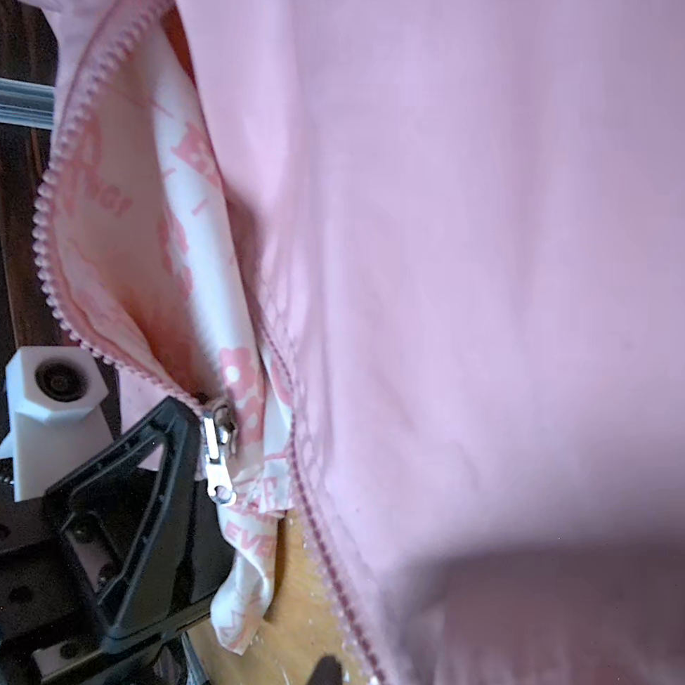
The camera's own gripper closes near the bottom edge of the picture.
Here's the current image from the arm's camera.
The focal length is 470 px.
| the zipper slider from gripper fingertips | 8.0 centimetres |
